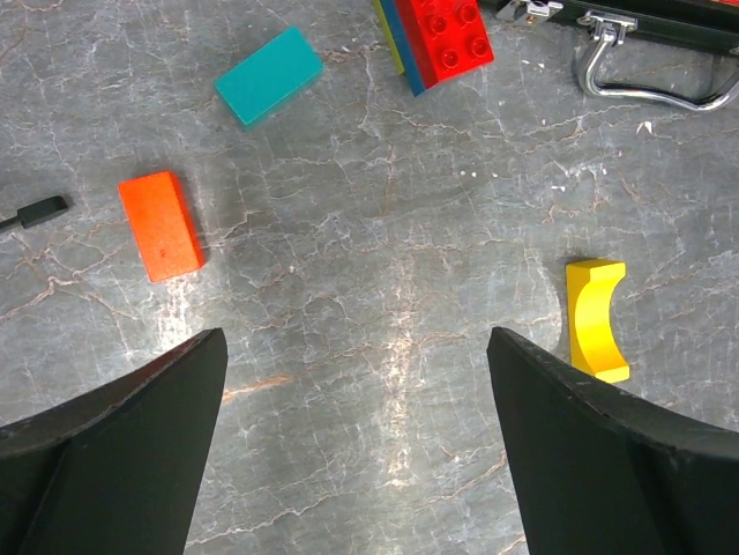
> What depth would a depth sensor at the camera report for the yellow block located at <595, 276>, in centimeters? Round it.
30
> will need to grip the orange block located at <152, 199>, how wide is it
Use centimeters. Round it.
3
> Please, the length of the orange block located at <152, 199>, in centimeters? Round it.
5
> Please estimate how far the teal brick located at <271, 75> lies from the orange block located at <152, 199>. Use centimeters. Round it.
8
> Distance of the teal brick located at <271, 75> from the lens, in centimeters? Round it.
25
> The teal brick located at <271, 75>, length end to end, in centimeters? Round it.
5
